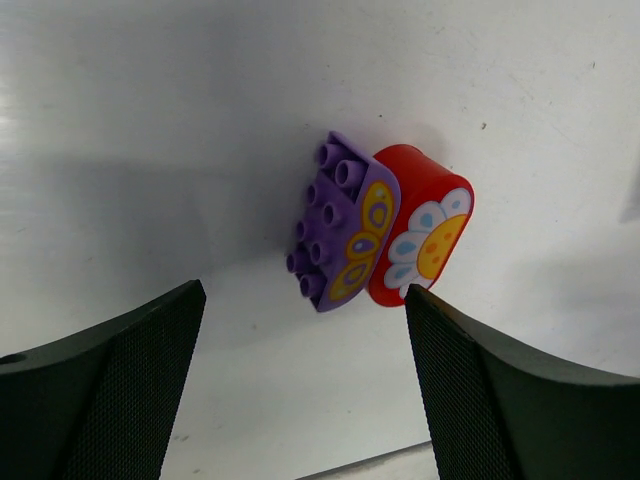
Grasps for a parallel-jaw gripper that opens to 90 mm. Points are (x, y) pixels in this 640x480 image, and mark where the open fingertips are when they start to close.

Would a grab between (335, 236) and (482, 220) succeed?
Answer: No

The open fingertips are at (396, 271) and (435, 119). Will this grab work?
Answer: Yes

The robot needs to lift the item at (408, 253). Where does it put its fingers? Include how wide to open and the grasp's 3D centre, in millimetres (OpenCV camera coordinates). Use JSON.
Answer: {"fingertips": [[287, 158], [462, 172]], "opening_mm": 86, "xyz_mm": [27, -31, 157]}

